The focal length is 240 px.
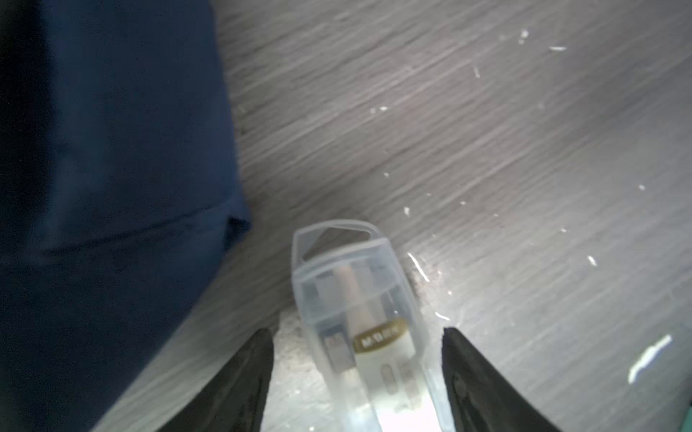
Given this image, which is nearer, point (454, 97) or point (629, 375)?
point (454, 97)

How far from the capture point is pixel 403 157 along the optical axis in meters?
0.106

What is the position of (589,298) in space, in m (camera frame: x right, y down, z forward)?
(0.126, 0.046, 0.129)

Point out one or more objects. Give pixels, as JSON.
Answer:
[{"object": "small clear plastic case", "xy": [356, 299]}]

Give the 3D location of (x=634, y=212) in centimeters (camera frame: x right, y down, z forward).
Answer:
(14.8, 0.3, 12.8)

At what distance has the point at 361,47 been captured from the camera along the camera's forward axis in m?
0.098

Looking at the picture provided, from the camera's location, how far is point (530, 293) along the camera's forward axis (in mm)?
123

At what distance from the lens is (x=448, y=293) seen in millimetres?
116

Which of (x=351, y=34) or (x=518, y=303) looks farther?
(x=518, y=303)

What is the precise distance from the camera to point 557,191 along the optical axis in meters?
0.119

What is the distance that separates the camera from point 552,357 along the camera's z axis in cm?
13.0

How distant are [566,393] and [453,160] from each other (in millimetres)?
139

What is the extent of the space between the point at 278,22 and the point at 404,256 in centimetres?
10.3

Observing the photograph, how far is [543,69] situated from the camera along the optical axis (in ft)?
0.365

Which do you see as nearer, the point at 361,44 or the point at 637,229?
the point at 361,44

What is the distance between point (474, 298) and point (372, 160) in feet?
0.264

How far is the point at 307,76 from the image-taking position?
96mm

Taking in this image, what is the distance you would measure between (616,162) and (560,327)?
0.084 m
